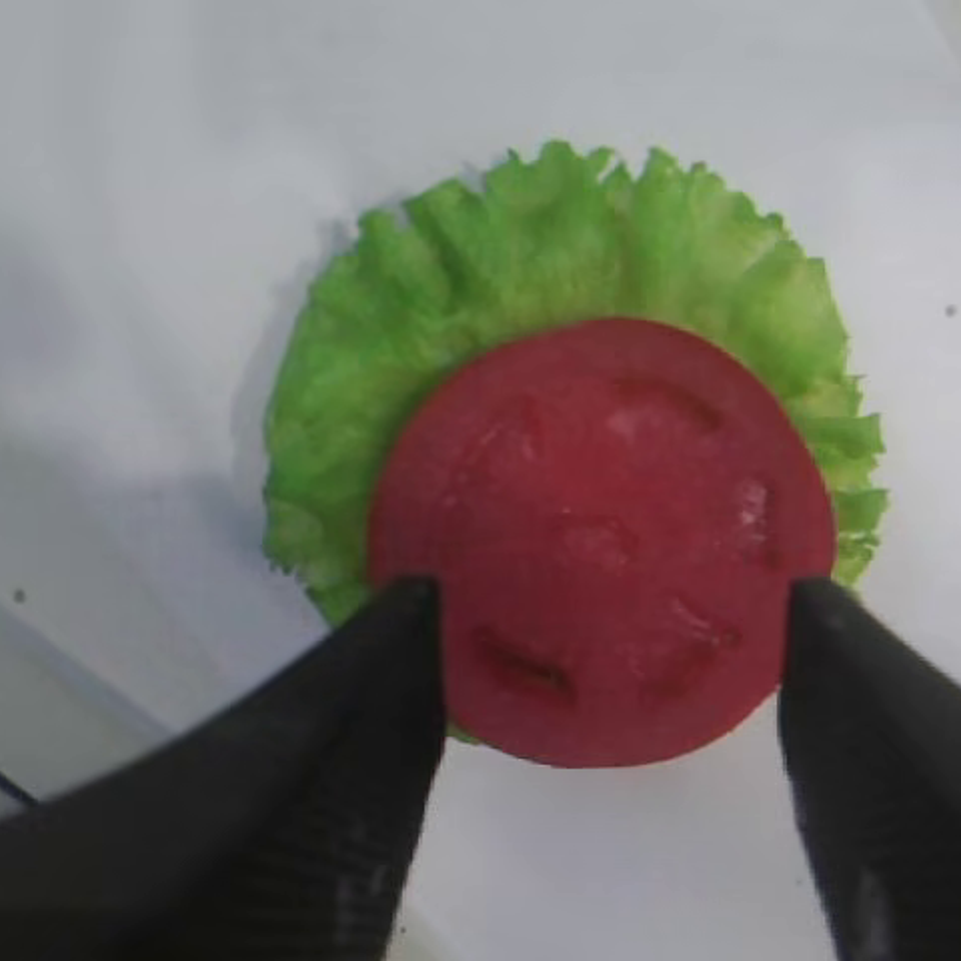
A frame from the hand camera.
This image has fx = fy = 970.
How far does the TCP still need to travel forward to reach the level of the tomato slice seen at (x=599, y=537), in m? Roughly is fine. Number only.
0.05

